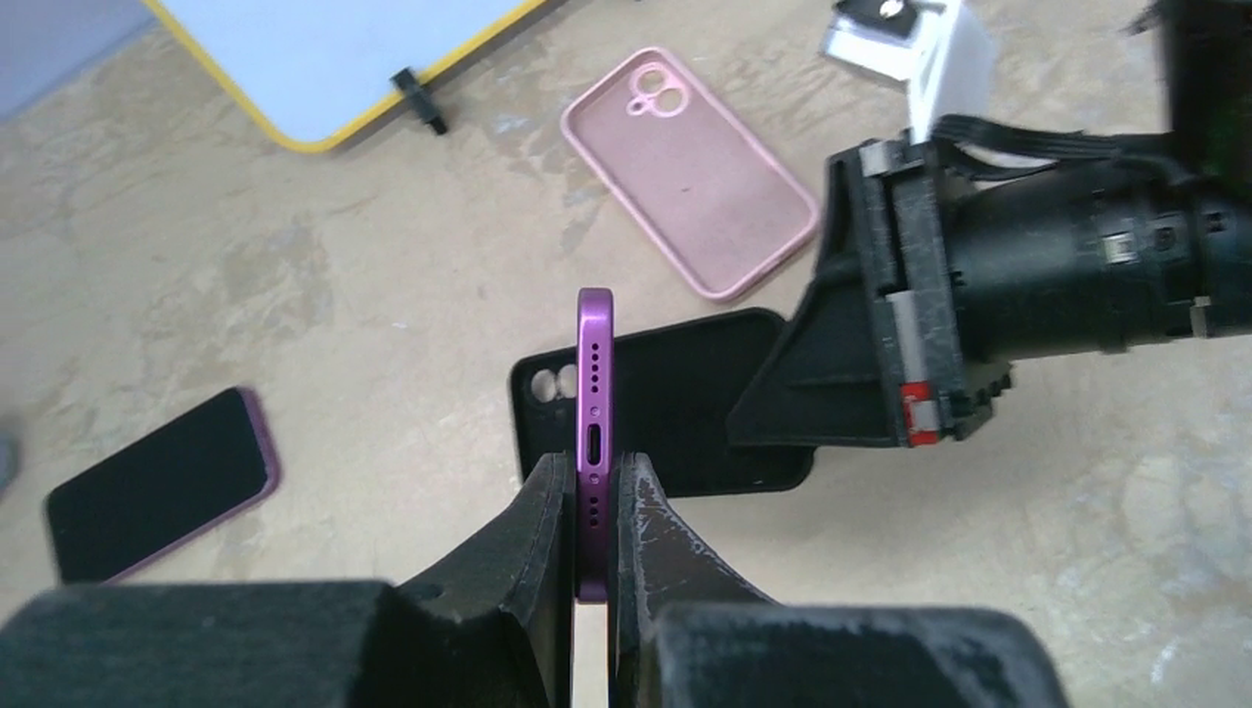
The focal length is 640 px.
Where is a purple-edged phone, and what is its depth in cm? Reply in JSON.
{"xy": [197, 471], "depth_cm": 36.5}
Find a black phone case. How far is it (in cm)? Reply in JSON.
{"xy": [684, 365], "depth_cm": 30.8}
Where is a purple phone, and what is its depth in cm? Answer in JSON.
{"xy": [592, 427], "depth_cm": 13.3}
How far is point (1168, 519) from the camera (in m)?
0.270
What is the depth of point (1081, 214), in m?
0.170
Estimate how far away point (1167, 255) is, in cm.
15.9
